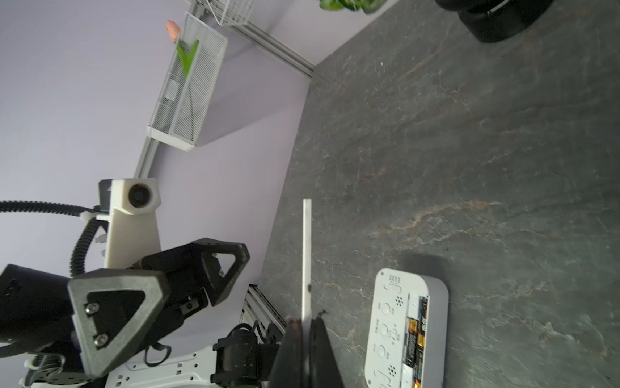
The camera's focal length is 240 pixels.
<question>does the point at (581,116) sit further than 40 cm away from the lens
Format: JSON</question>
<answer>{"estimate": false}</answer>
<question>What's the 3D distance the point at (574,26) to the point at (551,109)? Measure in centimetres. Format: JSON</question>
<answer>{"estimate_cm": 8.6}</answer>
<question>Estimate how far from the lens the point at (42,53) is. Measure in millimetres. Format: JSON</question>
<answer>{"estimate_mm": 533}</answer>
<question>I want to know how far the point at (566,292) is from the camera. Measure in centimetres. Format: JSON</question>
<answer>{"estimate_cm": 21.8}</answer>
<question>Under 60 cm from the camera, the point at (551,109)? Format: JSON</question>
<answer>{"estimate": true}</answer>
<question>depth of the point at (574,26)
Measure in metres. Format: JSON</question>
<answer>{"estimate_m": 0.265}</answer>
